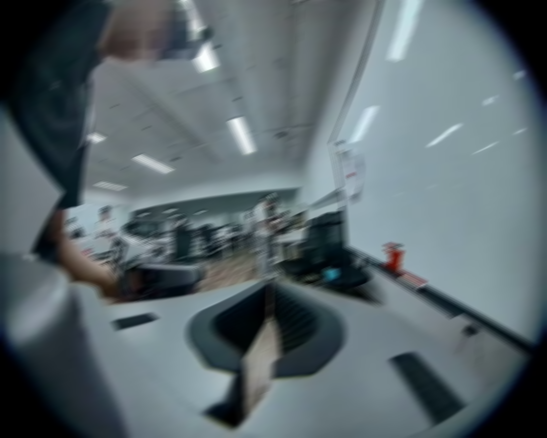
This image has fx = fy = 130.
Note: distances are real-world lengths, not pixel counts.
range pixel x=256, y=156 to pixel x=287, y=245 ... 2.96 m
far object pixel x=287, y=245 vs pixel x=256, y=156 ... Pixel x=256, y=156
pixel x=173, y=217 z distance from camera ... 4.41 m
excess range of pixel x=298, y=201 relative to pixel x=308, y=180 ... 0.87 m
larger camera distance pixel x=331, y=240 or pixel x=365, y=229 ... Pixel x=331, y=240
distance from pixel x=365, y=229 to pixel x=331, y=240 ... 1.09 m
